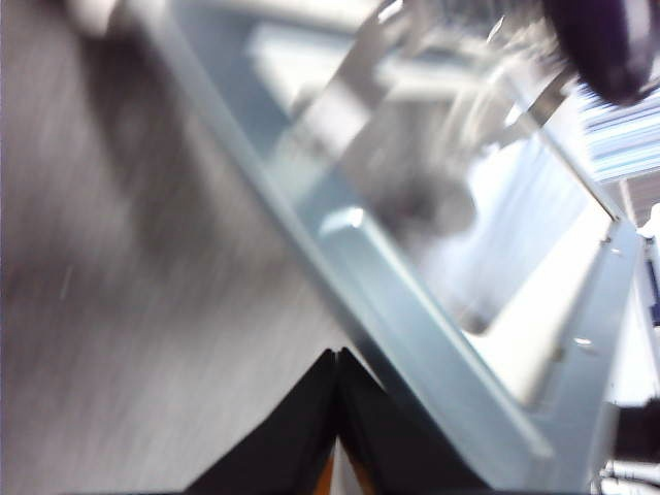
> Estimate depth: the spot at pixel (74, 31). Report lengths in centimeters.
14.9 centimeters from the camera.
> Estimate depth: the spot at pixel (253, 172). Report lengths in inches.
Somewhere near 4.8 inches.
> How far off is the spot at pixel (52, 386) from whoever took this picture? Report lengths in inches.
5.0 inches.
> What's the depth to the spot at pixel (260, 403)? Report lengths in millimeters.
Approximately 181 millimeters.
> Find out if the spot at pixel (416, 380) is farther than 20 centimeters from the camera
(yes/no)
No
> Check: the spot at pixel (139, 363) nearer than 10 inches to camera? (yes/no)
Yes
